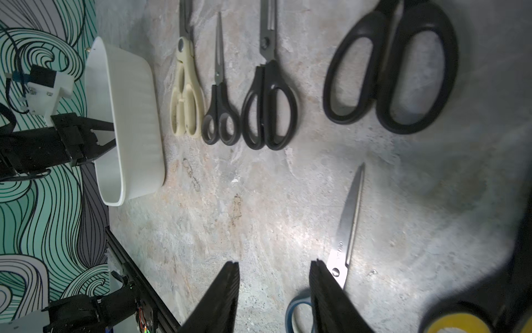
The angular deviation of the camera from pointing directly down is 39°.
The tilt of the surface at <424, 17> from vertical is 84°.
